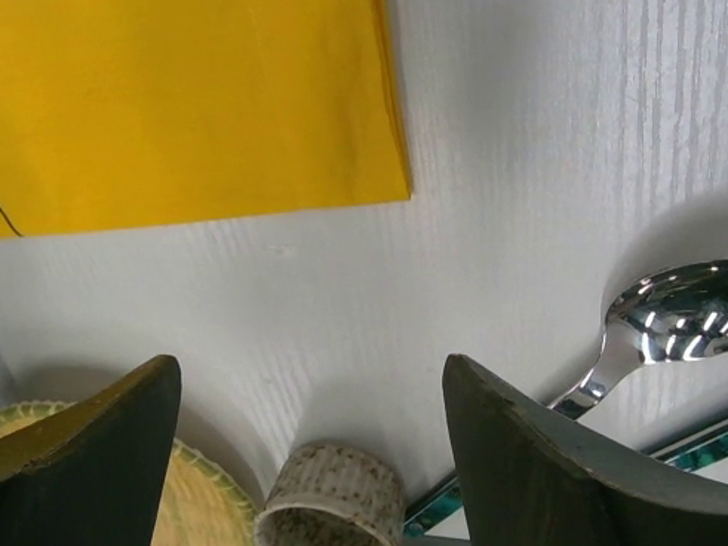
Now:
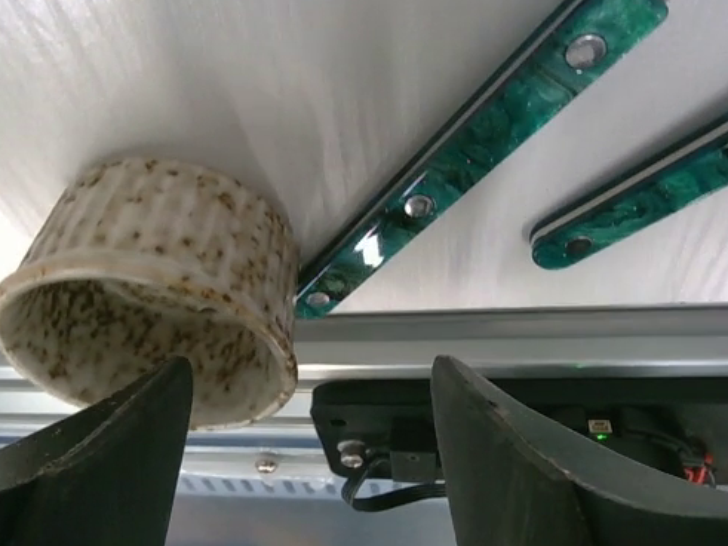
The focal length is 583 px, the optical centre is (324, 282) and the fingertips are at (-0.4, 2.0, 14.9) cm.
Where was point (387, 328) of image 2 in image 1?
out of view
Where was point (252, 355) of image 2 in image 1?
out of view
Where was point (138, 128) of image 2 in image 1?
[336, 432]
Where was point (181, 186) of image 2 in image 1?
[354, 464]
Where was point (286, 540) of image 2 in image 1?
out of view
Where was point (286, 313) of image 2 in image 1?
[399, 534]
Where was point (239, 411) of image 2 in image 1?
out of view
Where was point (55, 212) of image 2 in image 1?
[290, 467]
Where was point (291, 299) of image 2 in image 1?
[401, 526]
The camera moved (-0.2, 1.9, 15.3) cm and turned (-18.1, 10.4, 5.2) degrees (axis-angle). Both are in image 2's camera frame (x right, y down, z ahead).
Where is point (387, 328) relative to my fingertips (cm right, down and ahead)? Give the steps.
In image 1: out of view, so can't triangulate
Depth: about 19.0 cm
Right of the camera = (x - centre x) * depth / focal length = (387 - 324) * 19.0 / 583 = 2.1 cm
Down from the camera = (y - centre y) * depth / focal length = (328 - 282) * 19.0 / 583 = 1.5 cm
Offset = (right, down, depth) - fingertips = (2.1, 1.5, 19.0) - (-0.4, 2.0, 14.9) = (2.5, -0.5, 4.1) cm
Between the fingers? no
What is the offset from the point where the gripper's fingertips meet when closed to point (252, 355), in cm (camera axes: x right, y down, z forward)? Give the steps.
In image 1: out of view, so can't triangulate
Depth: about 16.0 cm
Right of the camera = (x - centre x) * depth / focal length = (252 - 324) * 16.0 / 583 = -2.0 cm
Down from the camera = (y - centre y) * depth / focal length = (355 - 282) * 16.0 / 583 = 2.0 cm
Offset = (right, down, depth) - fingertips = (-2.0, 2.0, 16.0) - (-0.4, 2.0, 14.9) = (-1.6, 0.0, 1.1) cm
Between the fingers? maybe
